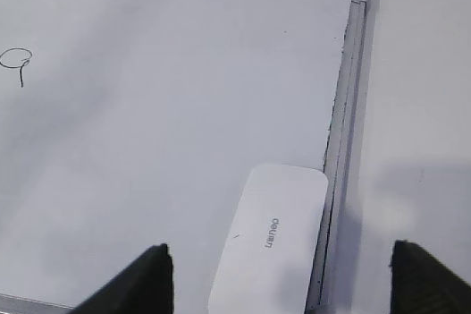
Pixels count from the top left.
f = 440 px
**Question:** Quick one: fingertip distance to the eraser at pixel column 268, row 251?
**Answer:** 0.206 meters

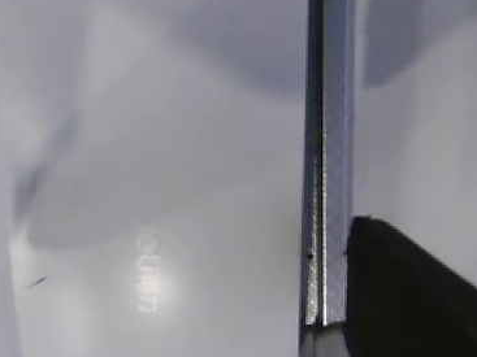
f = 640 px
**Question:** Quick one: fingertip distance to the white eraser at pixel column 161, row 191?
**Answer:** 0.039 meters

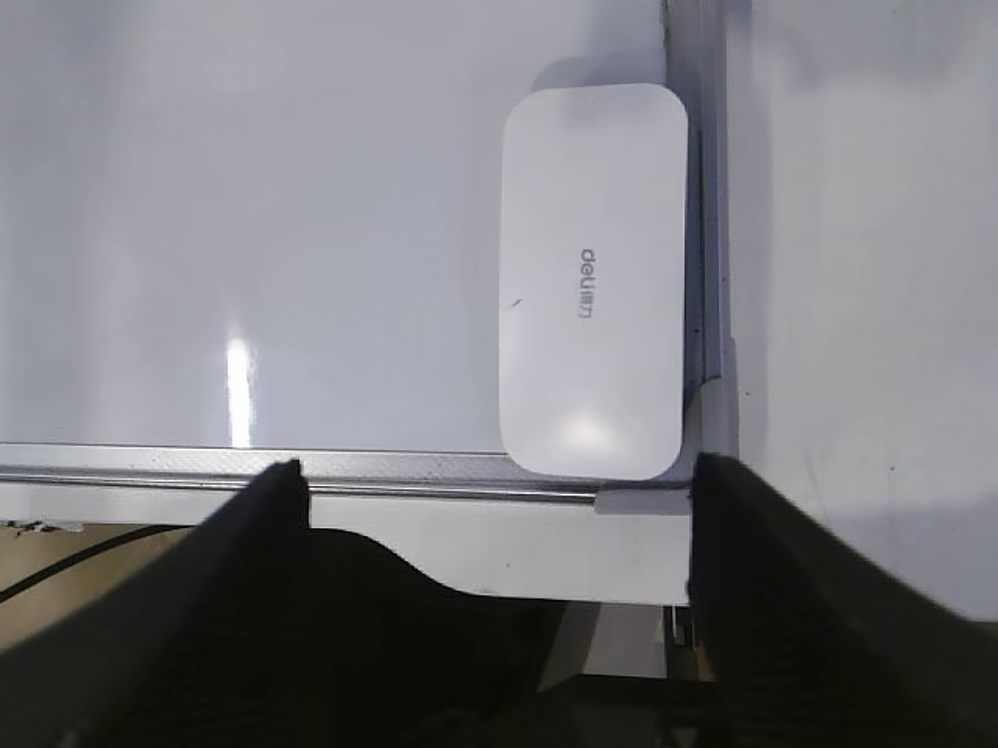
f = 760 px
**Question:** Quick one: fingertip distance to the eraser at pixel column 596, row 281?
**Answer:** 0.170 meters

